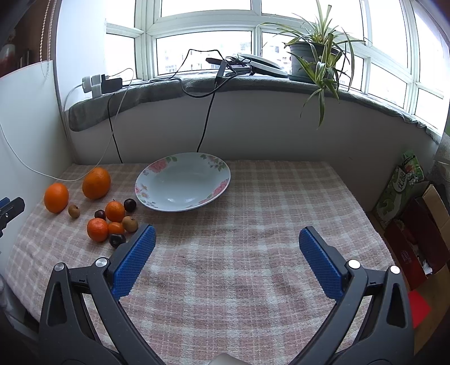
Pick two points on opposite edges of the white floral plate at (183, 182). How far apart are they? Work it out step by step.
Real size ≈ 18.5 cm
Edges: (135, 194), (230, 170)
Apparent size = √((230 - 135)² + (194 - 170)²) = 98 px
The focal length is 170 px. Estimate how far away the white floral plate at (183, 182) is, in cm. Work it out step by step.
Depth = focal length · real size / apparent size = 170 · 18.5 / 98 = 32.1 cm
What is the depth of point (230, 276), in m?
0.197
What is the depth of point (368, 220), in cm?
24.9
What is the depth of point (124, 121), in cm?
37.3
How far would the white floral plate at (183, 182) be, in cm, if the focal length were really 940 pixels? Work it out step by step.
Depth = focal length · real size / apparent size = 940 · 18.5 / 98 = 177.4 cm
